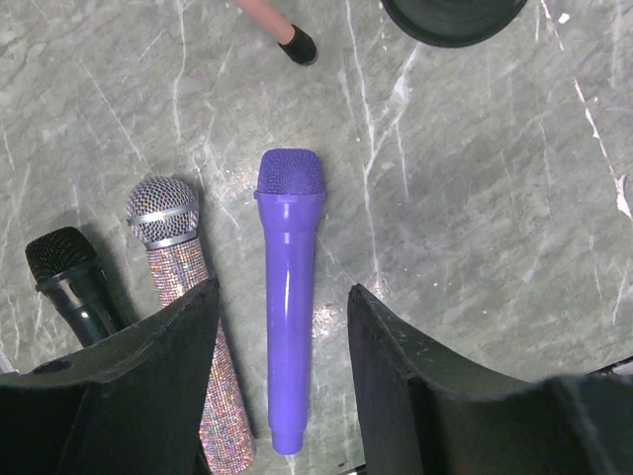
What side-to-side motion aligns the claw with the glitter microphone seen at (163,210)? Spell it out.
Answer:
Left by nine centimetres
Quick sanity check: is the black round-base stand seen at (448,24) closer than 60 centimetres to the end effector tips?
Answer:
Yes
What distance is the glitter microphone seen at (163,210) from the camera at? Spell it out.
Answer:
Twenty-nine centimetres
